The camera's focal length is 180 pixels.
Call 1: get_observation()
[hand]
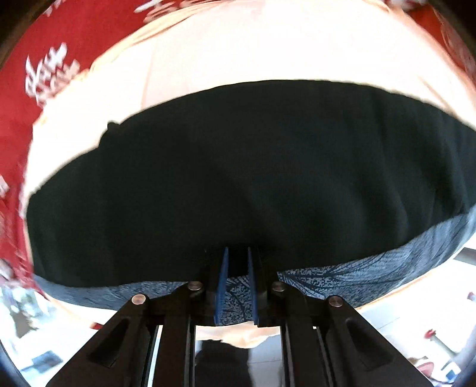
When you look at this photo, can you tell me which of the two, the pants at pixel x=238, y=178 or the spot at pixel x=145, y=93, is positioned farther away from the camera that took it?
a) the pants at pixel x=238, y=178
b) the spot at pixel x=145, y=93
b
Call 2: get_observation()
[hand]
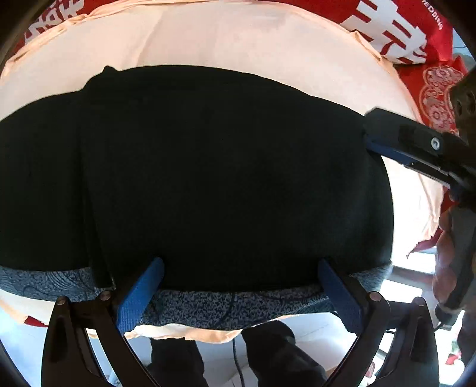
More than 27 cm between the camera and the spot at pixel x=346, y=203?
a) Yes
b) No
b
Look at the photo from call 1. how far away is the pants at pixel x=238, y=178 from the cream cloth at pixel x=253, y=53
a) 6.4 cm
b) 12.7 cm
b
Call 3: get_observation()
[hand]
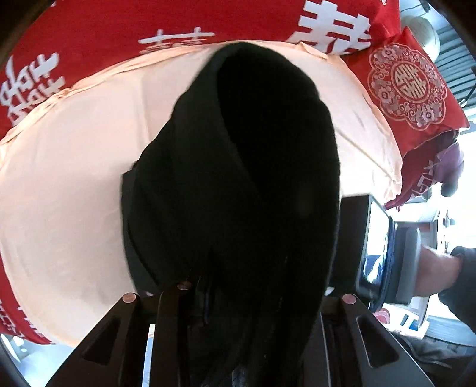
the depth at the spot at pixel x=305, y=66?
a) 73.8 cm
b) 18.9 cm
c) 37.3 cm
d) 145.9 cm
c
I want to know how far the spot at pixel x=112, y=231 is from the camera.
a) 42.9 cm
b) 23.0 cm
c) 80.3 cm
b
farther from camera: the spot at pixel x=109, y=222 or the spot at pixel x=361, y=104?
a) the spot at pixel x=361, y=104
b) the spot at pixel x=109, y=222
a
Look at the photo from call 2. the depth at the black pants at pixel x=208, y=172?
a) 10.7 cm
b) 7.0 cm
a
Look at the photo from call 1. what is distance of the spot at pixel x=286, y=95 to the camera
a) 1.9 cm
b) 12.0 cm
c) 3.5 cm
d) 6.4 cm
b
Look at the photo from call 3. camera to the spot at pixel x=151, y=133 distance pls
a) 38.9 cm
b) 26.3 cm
b
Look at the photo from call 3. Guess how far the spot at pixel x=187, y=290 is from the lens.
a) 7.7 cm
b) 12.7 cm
a
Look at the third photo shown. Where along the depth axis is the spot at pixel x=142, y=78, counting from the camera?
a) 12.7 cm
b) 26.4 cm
b
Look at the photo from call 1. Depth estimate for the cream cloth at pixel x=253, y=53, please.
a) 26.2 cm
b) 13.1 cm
b
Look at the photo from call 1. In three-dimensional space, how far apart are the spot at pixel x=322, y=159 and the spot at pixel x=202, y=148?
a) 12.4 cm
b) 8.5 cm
b
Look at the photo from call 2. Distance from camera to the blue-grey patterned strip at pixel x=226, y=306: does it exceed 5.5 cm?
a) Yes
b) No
a
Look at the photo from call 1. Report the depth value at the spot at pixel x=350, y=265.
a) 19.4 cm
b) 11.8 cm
b
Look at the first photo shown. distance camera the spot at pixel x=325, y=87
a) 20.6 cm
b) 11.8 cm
b
